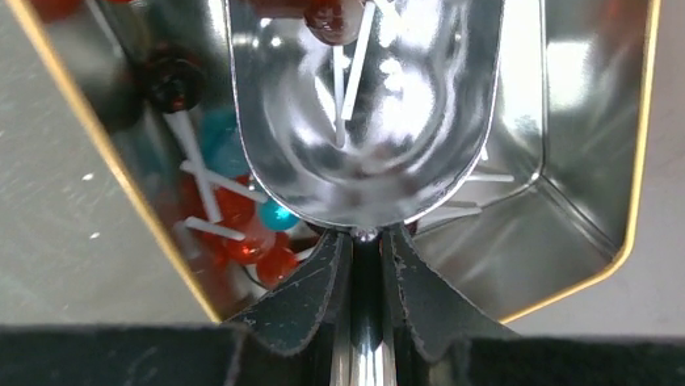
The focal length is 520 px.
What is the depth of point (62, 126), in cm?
13.7
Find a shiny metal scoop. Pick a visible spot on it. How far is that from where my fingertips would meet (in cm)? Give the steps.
Where the fingertips would meet: at (370, 228), depth ≈ 14.9 cm
Shiny metal scoop: at (416, 133), depth ≈ 13.2 cm
Ahead = object depth - fingertip depth = 13.2 - 14.9 = -1.7 cm
Right of the fingertips ≈ 1.2 cm
Down from the fingertips ≈ -2.6 cm
Total distance = sqrt(ahead^2 + right^2 + down^2) = sqrt((-1.7)^2 + 1.2^2 + (-2.6)^2) = 3.3 cm
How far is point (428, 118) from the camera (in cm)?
13.2
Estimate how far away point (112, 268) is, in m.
0.164
